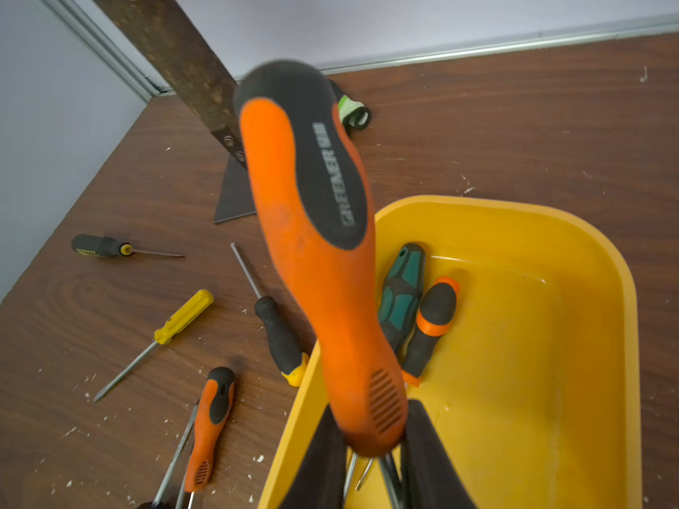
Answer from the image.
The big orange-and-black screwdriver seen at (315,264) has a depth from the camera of 2.8 inches.
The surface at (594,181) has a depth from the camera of 9.1 inches.
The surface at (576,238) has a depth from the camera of 6.5 inches.
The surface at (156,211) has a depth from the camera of 18.7 inches.
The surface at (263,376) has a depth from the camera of 10.8 inches.
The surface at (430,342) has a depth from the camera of 7.9 inches.
